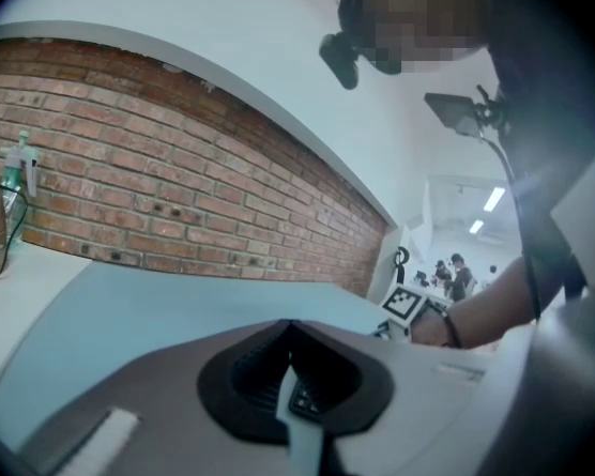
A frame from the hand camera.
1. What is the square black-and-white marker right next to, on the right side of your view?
A person's hand
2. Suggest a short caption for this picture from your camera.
A black gripper reaches over a pale blue surface beside a brick wall while a person stands nearby.
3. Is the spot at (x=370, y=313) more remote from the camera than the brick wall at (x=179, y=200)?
Yes
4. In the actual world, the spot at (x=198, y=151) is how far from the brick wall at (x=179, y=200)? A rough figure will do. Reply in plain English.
That's roughly 17 cm.
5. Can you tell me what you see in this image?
A fisheye view shows a black gripper in front of a light blue surface and a red brick wall, with a person close by on the right whose face is blurred and a bright room with more people in the background.
